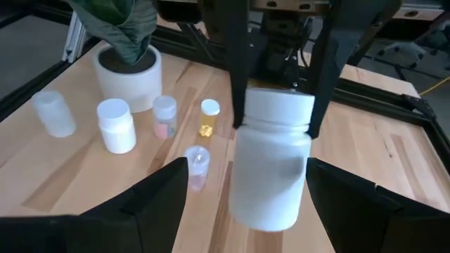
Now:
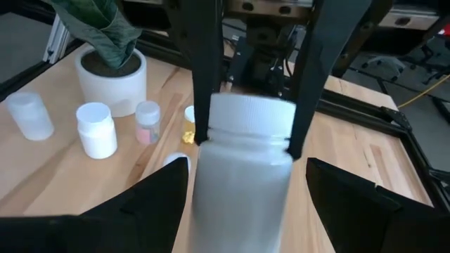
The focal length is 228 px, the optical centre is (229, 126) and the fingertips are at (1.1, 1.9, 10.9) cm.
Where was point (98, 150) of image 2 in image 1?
[118, 145]
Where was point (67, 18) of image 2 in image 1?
[84, 17]
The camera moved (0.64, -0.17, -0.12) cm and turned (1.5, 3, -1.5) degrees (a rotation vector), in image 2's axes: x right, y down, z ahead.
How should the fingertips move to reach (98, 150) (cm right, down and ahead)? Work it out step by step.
In image 1: (118, 145)
Lens distortion: small
Corrected for the turn = (118, 145) rotated by (-1.5, -3, 1.5) degrees = (102, 148)
Disparity in x = 102 - 98 = 4 px, too small to triangulate
Estimated depth ≈ 29.2 cm
Right of the camera ≈ -17.0 cm
Down from the camera ≈ 3.1 cm
Offset = (right, down, depth) - fingertips = (-17.0, 3.1, 29.2) - (1.1, 1.9, 10.9) = (-18.1, 1.2, 18.3) cm
Between the fingers? no
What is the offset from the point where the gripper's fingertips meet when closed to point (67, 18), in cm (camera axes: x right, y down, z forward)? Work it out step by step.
In image 1: (84, 17)
Lens distortion: small
Corrected for the turn = (84, 17) rotated by (-1.5, -3, 1.5) degrees = (72, 17)
Disparity in x = 72 - 67 = 5 px, too small to triangulate
Estimated depth ≈ 24.3 cm
Right of the camera ≈ -17.6 cm
Down from the camera ≈ -11.7 cm
Offset = (right, down, depth) - fingertips = (-17.6, -11.7, 24.3) - (1.1, 1.9, 10.9) = (-18.7, -13.6, 13.4) cm
Between the fingers? no
